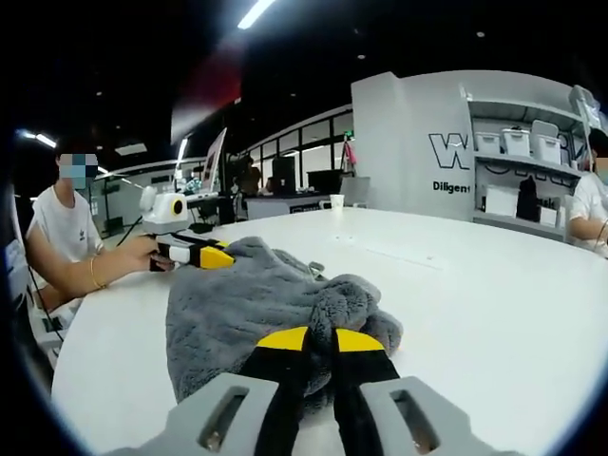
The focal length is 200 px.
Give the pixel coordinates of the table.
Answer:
(494, 304)

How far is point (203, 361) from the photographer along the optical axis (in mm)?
101

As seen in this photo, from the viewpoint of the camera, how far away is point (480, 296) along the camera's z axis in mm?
188

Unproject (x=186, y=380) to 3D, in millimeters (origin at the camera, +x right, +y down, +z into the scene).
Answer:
(-85, 94, 87)

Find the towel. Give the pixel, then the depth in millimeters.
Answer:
(242, 304), 161 millimeters

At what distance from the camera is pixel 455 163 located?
1913mm

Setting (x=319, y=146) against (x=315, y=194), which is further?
(x=319, y=146)

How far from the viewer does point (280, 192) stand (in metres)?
2.974

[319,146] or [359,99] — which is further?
[319,146]

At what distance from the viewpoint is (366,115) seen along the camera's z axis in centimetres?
246.0

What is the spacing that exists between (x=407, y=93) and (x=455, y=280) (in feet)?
9.828

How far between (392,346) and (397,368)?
1.9cm

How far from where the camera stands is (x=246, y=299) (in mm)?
169

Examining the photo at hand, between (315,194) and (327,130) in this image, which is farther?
(327,130)

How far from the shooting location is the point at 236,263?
253mm

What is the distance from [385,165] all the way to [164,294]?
276.0 centimetres

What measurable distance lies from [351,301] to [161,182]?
6.608m

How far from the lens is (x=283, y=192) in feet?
9.718

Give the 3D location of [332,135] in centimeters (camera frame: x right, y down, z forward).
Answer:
(38.7, -215.9, 382.0)
